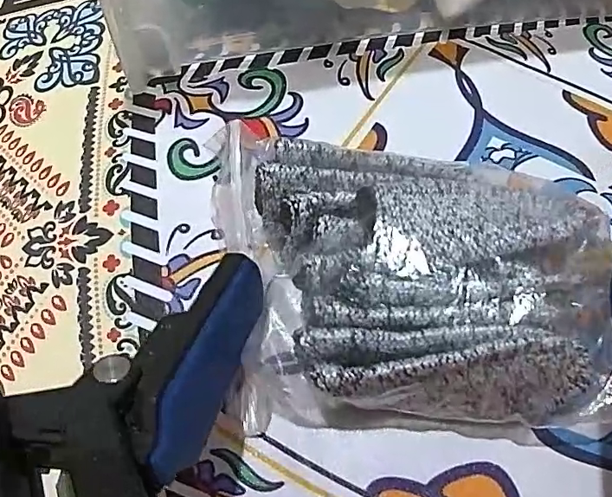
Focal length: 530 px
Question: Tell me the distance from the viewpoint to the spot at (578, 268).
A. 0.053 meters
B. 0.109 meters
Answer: B.

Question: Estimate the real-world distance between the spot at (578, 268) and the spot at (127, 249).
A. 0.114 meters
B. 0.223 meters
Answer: A.

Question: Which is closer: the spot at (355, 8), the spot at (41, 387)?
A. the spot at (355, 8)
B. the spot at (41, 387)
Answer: B.

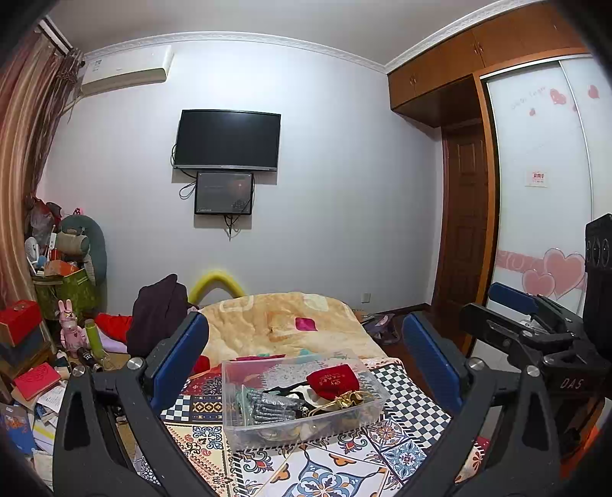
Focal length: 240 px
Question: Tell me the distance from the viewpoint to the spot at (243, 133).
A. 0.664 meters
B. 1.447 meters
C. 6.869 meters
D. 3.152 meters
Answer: B.

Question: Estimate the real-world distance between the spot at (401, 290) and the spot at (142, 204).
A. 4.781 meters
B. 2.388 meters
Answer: B.

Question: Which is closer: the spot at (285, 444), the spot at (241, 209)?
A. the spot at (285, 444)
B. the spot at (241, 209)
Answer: A.

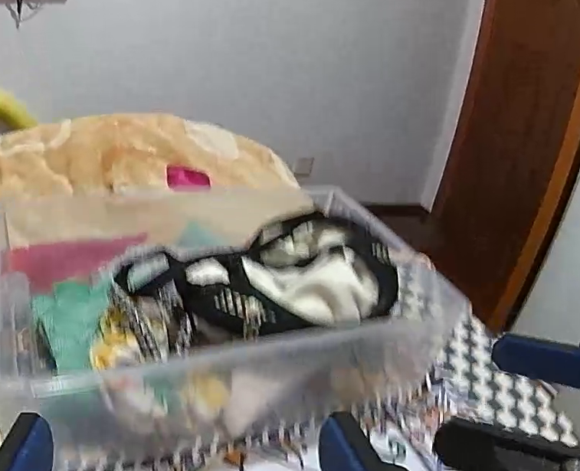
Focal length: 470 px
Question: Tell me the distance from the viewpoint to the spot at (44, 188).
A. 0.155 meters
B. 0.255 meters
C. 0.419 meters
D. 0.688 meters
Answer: D.

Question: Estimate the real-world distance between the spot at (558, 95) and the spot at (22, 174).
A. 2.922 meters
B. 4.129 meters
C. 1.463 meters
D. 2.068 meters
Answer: D.

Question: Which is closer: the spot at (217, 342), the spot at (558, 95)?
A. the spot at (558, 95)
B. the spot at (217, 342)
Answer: B.

